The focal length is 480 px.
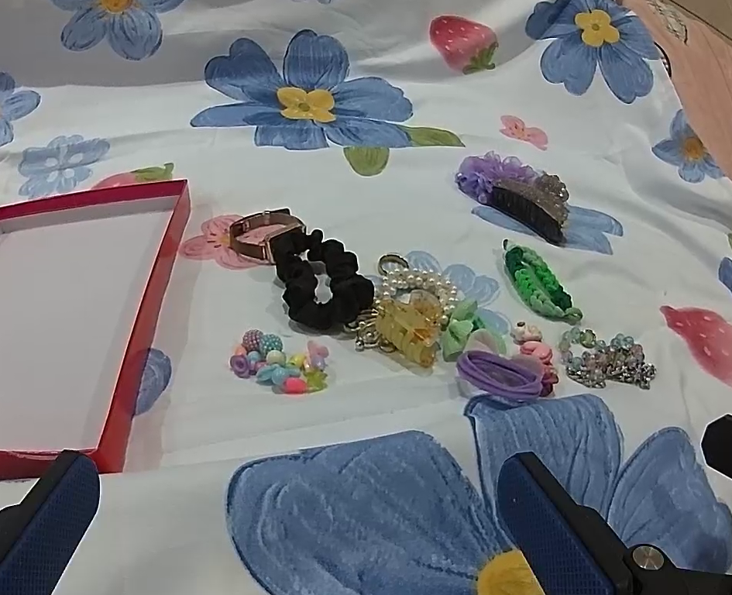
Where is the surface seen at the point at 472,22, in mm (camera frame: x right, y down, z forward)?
(181, -432, 657)

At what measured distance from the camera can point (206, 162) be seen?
0.44m

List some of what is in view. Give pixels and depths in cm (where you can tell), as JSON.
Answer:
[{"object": "watch", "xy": [260, 233]}, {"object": "bed", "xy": [398, 41], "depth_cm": 64.5}]

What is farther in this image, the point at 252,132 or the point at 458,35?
the point at 458,35

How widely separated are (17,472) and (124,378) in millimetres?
73

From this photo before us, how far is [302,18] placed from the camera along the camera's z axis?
1.921ft

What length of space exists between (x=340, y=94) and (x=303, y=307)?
1.390 ft

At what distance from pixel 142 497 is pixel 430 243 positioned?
28.9 centimetres

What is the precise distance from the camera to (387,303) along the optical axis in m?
0.28

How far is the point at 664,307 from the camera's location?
350mm

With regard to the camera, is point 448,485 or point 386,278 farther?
point 386,278

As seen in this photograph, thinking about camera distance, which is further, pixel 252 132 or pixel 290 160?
pixel 252 132

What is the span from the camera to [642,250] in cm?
43.4

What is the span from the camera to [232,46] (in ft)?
1.83

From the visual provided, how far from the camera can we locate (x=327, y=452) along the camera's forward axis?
0.620ft

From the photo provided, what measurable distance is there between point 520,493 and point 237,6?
2.158 feet

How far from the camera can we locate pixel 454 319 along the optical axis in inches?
11.86

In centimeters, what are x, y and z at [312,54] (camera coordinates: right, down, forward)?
(-6.5, -34.1, 60.7)
